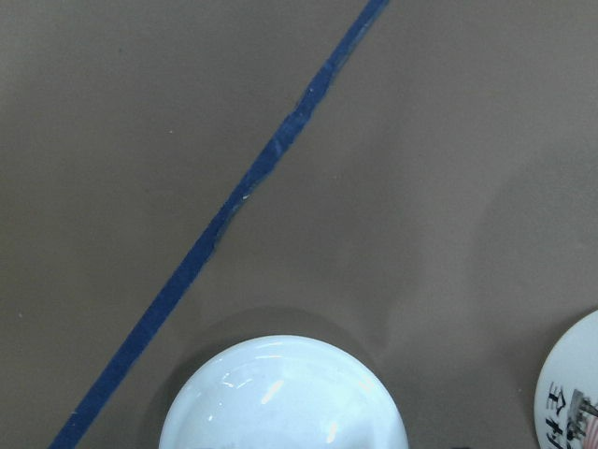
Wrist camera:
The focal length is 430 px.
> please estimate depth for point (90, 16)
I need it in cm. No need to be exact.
Approx. 20 cm.
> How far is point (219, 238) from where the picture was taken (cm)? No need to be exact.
Approx. 20 cm.
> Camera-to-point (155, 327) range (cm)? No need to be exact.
Approx. 20 cm.
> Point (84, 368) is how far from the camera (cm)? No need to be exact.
Approx. 20 cm.
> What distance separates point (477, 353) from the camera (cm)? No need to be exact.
Approx. 20 cm.
